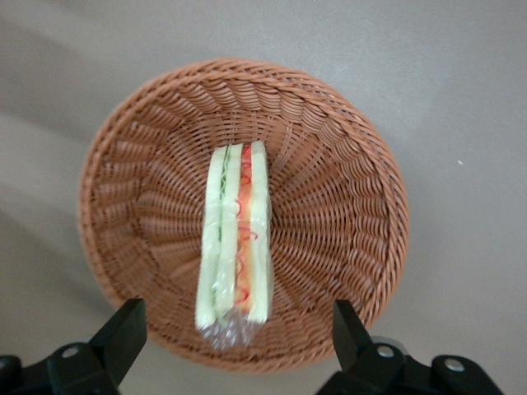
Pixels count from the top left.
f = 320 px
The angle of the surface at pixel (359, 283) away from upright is 32 degrees.
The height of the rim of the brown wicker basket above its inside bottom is 4.9 cm.
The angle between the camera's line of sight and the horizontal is 73 degrees.
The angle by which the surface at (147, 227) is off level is 8 degrees.
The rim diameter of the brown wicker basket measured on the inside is 27.4 cm.
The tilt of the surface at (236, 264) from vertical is 50 degrees.
